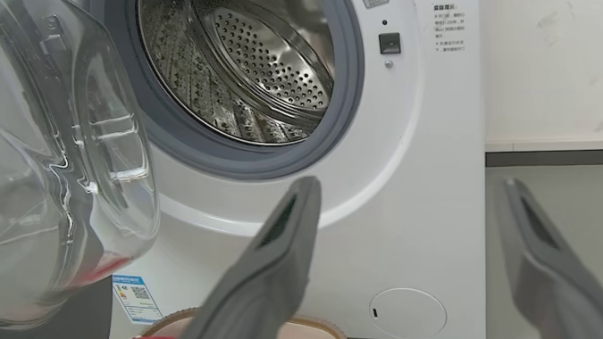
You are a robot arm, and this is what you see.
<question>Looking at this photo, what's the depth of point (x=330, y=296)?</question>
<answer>From where the picture was taken, point (x=330, y=296) is about 0.656 meters away.</answer>
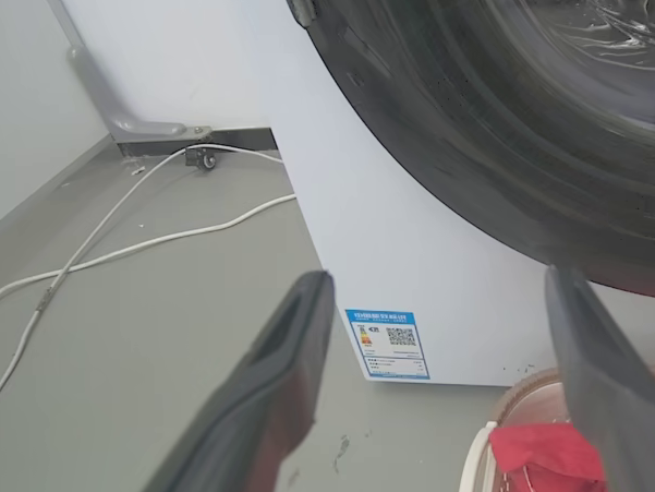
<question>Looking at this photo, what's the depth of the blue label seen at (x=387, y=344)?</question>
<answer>From where the picture was taken, the blue label seen at (x=387, y=344) is about 0.539 meters away.</answer>
